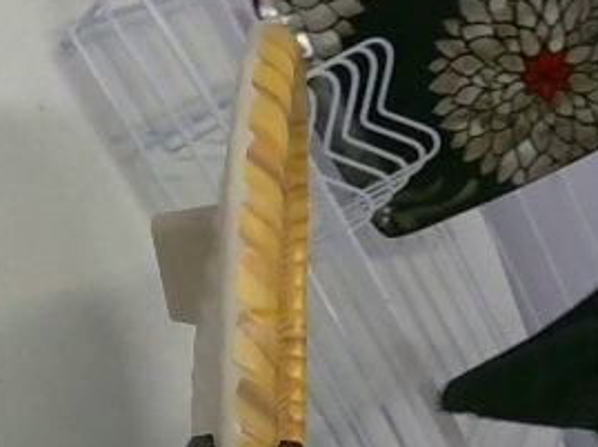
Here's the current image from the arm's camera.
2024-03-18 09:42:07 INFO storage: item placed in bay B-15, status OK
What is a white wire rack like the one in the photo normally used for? It is normally used to hold dishes while they drain and dry.
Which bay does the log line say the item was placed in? Bay B-15
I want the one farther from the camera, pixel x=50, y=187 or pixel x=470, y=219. pixel x=470, y=219
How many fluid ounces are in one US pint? There are 16 US fluid ounces in one US pint.
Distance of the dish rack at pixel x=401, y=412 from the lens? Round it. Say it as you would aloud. fifty-nine centimetres
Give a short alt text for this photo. Yellow ridged object beside white wire rack
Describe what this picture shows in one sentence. A yellow, rope-patterned object stands in front of a white wire rack, with a dark, flower-patterned item behind it on a pale surface.
